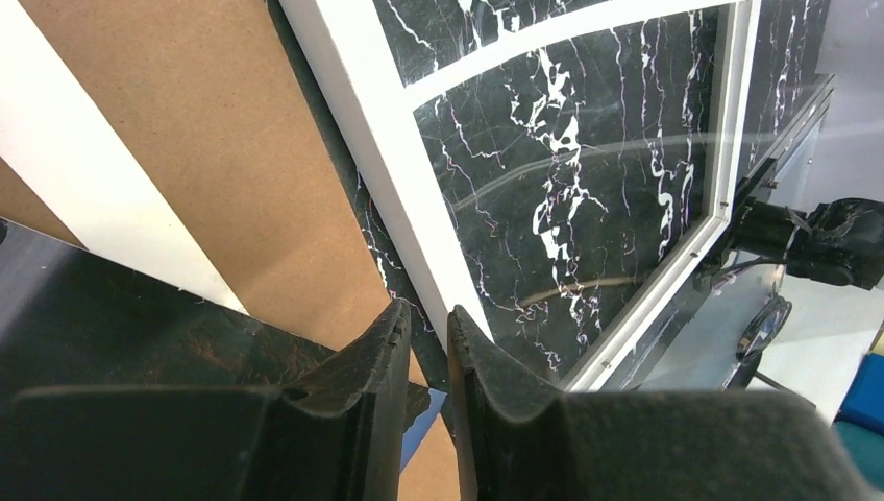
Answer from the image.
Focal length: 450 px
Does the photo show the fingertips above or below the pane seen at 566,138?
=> Below.
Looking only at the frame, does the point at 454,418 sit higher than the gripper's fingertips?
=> No.
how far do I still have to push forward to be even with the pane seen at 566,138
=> Approximately 148 millimetres.
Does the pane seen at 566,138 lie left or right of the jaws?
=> Right.
